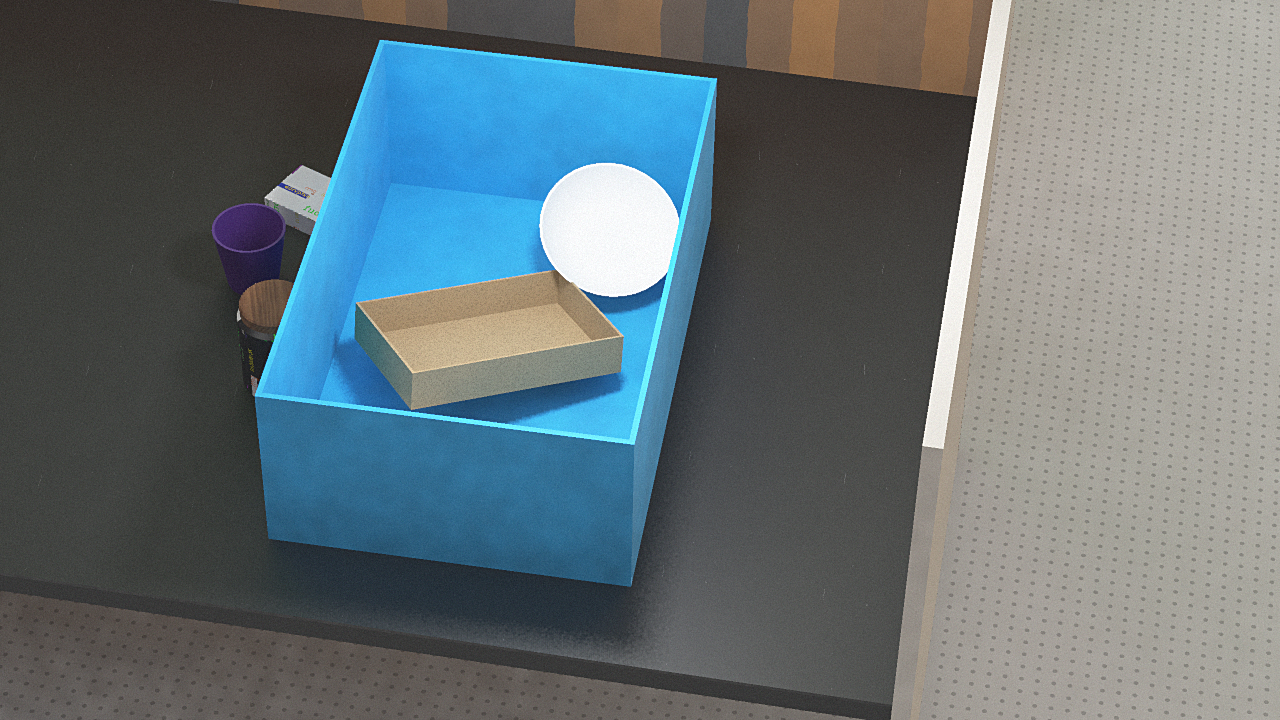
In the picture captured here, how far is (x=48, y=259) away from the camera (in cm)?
373.6

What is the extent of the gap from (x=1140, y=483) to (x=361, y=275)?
1.26 meters

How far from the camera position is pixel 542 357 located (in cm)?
350.4

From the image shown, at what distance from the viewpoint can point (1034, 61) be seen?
5065 millimetres

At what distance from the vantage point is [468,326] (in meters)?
3.62

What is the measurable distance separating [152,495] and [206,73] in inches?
28.82

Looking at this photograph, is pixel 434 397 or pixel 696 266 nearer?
pixel 434 397

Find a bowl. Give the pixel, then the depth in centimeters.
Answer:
(609, 229), 370.8 centimeters

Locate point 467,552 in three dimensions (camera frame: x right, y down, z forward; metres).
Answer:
(-0.186, 0.207, 3.387)

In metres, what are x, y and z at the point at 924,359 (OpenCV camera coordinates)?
(0.329, -0.001, 3.641)

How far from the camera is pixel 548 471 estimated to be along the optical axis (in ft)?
10.75

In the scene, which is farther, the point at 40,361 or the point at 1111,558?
the point at 1111,558

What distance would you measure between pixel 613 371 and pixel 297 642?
825 mm

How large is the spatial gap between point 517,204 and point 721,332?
0.33 metres

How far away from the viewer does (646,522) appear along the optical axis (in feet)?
11.32

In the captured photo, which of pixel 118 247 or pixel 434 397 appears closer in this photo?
pixel 434 397

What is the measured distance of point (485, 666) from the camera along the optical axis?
13.592 feet

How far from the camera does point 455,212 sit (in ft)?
12.48
